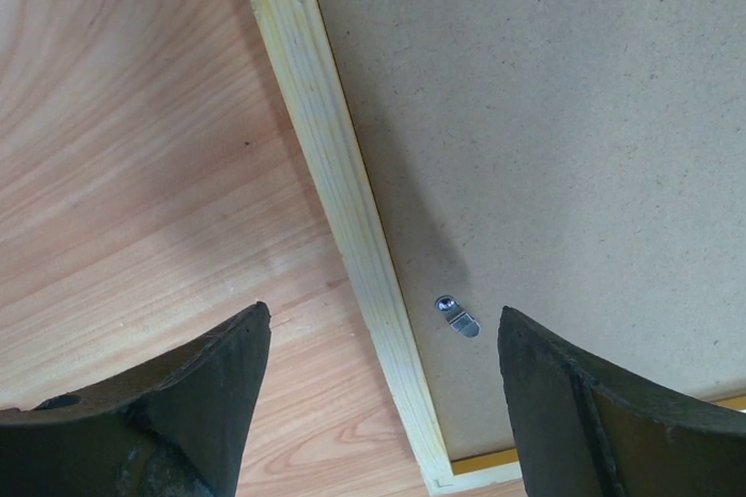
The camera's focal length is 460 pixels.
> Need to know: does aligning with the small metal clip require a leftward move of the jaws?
No
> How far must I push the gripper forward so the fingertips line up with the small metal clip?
Roughly 0.6 in
